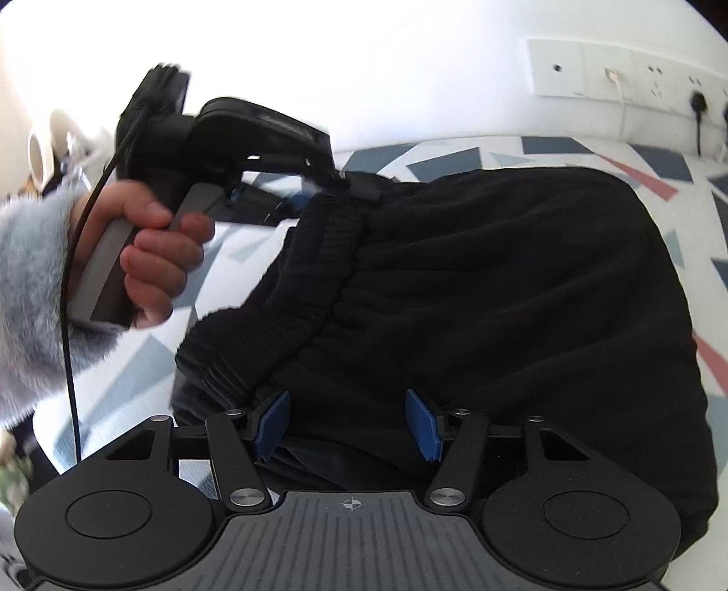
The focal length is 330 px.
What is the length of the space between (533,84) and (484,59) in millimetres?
69

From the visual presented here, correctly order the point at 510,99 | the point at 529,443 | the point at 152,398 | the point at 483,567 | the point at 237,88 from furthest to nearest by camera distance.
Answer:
the point at 237,88 > the point at 510,99 > the point at 152,398 > the point at 529,443 > the point at 483,567

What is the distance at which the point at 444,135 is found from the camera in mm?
401

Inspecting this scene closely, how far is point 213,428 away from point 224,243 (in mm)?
368

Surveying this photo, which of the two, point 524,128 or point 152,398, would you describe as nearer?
point 152,398

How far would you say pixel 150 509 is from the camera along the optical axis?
4.5cm

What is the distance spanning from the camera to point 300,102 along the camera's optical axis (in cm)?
42.6

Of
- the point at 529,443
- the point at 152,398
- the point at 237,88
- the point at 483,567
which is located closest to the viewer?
the point at 483,567

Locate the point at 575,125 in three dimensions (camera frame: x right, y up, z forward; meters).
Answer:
(0.302, 0.244, 0.311)

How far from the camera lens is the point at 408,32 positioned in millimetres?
305

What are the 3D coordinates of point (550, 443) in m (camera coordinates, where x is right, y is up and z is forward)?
(0.053, -0.034, 0.070)

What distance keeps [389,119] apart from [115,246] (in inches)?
15.52

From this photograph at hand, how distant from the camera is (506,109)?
339 millimetres

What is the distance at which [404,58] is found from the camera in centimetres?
33.5

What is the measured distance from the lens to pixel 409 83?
360mm

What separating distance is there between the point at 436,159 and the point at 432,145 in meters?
0.049

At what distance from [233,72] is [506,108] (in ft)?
1.341

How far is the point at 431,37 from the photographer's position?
0.300m

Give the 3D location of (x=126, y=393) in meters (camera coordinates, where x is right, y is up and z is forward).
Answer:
(-0.217, -0.081, 0.272)

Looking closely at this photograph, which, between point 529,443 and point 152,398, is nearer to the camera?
point 529,443

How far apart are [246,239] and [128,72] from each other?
49.5cm

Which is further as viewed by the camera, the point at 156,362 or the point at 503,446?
the point at 156,362

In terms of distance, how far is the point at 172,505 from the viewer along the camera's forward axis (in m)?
0.048
